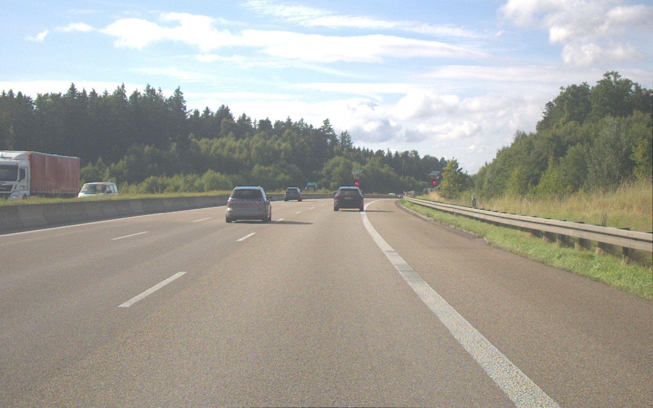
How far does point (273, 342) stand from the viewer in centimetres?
1123

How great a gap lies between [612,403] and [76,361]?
4.50 m

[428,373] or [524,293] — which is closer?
[428,373]

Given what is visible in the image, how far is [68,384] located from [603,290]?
10253mm

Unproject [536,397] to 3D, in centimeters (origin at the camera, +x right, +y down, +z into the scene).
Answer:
(152, 141, 835)

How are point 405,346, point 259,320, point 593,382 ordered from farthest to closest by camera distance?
point 259,320, point 405,346, point 593,382

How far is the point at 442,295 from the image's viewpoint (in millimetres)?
16204

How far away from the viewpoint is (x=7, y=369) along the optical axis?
31.0 feet

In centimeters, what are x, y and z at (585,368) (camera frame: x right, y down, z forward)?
(221, 142, 987)

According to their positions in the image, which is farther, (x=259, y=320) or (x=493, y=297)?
(x=493, y=297)

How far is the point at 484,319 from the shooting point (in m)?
13.3

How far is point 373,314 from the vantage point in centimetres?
1374

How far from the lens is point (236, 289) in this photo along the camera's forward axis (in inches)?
668

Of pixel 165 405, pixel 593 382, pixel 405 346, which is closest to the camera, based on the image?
pixel 165 405

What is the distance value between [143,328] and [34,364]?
2463 millimetres

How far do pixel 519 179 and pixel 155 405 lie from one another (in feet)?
229

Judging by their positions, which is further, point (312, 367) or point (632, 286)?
point (632, 286)

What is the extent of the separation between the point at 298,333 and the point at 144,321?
1.94 meters

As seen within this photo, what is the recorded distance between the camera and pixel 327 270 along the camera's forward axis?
819 inches

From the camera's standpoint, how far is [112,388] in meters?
8.61

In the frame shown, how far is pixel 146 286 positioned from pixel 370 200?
5726cm

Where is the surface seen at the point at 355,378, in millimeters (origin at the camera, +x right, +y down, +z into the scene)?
(240, 1380, 9082)

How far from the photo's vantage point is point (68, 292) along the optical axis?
16409mm
